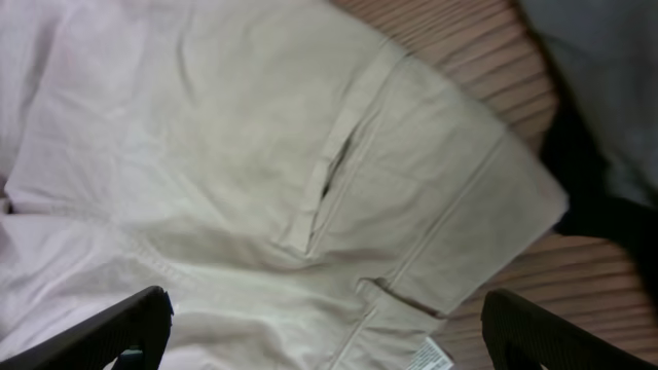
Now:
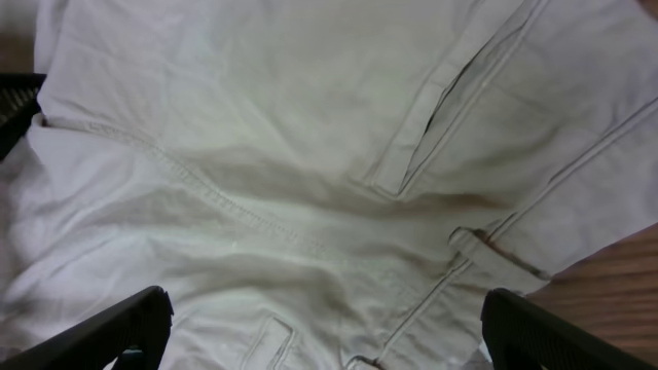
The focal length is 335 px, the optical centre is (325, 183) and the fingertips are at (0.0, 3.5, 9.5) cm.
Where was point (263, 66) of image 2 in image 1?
[194, 148]
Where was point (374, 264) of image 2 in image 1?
[298, 315]
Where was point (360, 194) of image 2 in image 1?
[277, 254]
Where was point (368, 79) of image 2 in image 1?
[274, 156]
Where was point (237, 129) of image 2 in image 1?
[177, 201]
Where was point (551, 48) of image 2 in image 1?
[403, 131]
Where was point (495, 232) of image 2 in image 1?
[393, 280]
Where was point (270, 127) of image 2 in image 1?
[203, 199]
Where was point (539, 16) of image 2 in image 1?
[389, 106]
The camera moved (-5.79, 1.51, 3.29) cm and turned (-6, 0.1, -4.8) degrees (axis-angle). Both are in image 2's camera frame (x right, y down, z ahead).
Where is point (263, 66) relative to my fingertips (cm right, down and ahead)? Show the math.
Match in image 1: (194, 148)
Lens distortion: small
Without the rotation = (194, 148) rotated by (6, -0.1, 4.8) degrees = (196, 101)
Shift in x = 196 - 263 = -67 px
Pixels from centre = 196 - 325 = -129 px
Depth = (focal length * move right - pixels from centre * move ahead) / shift = (335 * (-5.79) - (-129) * 3.29) / (-67) = (-1939.65 - (-424.41)) / (-67) = -1515.24 / (-67) = 22.6 cm
Right of the camera = (x - centre x) * depth / focal length = (263 - 325) * 22.6 / 335 = -4.2 cm
Down from the camera = (y - centre y) * depth / focal length = (66 - 183) * 22.6 / 335 = -7.9 cm
Offset = (right, down, depth) - fingertips = (-4.2, -7.9, 22.6) - (0.0, 3.5, 9.5) = (-4.2, -11.4, 13.1) cm
Between the fingers? no
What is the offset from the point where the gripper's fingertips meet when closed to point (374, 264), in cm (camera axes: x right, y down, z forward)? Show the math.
Match in image 1: (298, 315)
Lens distortion: small
Without the rotation = (298, 315) rotated by (6, -0.1, 4.8) degrees = (289, 273)
Shift in x = 289 - 374 = -85 px
Pixels from centre = 289 - 325 = -36 px
Depth = (focal length * move right - pixels from centre * move ahead) / shift = (335 * (-5.79) - (-36) * 3.29) / (-85) = (-1939.65 - (-118.44)) / (-85) = -1821.21 / (-85) = 21.4 cm
Right of the camera = (x - centre x) * depth / focal length = (374 - 325) * 21.4 / 335 = 3.1 cm
Down from the camera = (y - centre y) * depth / focal length = (264 - 183) * 21.4 / 335 = 5.2 cm
Offset = (right, down, depth) - fingertips = (3.1, 5.2, 21.4) - (0.0, 3.5, 9.5) = (3.1, 1.7, 11.9) cm
Between the fingers? no
